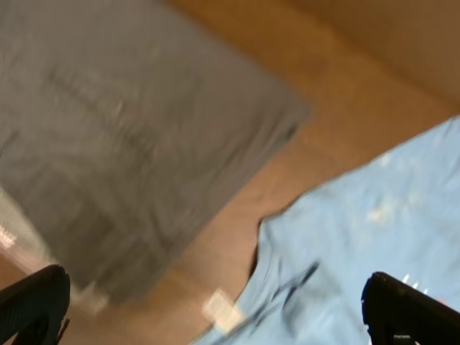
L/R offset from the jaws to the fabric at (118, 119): left by 92 millimetres
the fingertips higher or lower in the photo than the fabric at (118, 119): lower
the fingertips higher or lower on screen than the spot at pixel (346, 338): higher
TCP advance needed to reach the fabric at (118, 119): 209 millimetres
